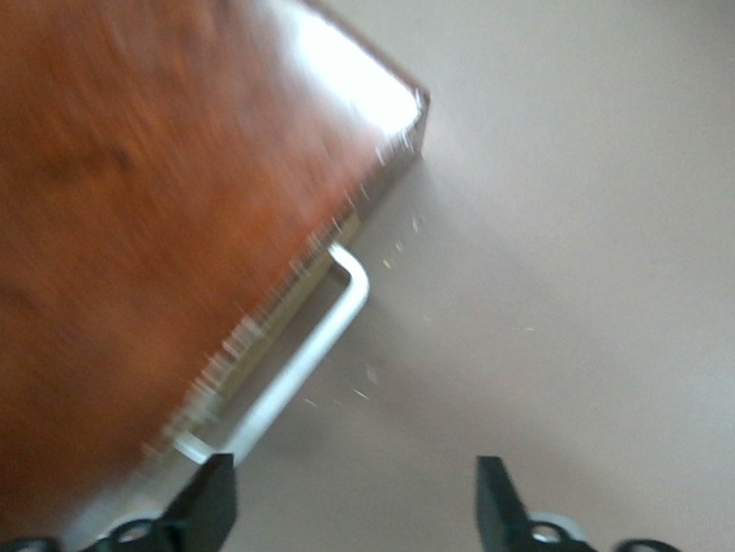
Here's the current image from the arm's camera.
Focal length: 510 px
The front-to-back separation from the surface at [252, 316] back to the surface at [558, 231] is 18.9 centimetres.
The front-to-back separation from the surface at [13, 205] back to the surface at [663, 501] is 20.7 centimetres.
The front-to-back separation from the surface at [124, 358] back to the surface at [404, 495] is 22.0 centimetres.
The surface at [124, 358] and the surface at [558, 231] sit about 35.9 centimetres from each other.
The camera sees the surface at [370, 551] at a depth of 49.6 centimetres.
